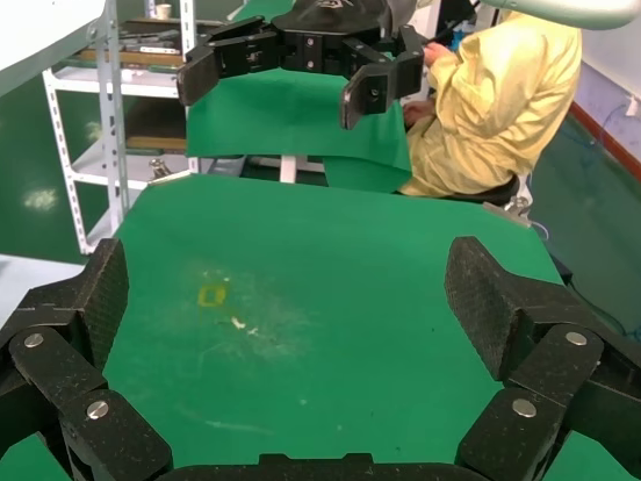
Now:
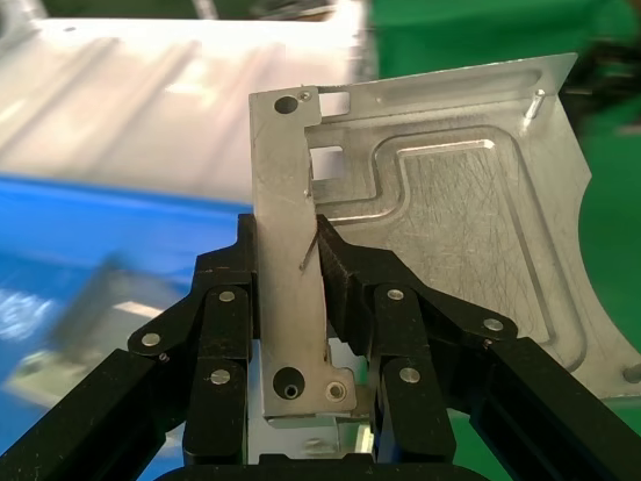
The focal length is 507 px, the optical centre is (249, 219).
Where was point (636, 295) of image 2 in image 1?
[294, 313]
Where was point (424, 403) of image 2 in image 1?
on the gripper
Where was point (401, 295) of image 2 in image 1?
on the gripper
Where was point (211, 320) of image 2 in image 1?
on the gripper
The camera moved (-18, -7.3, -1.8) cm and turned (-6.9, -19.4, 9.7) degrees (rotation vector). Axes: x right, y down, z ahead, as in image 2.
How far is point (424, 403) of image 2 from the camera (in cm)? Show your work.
Match in image 1: it moves with the camera, so can't triangulate
Estimated depth ~ 8.9 cm
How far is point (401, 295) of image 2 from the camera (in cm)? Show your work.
Match in image 1: it moves with the camera, so can't triangulate
Estimated depth ~ 12.1 cm
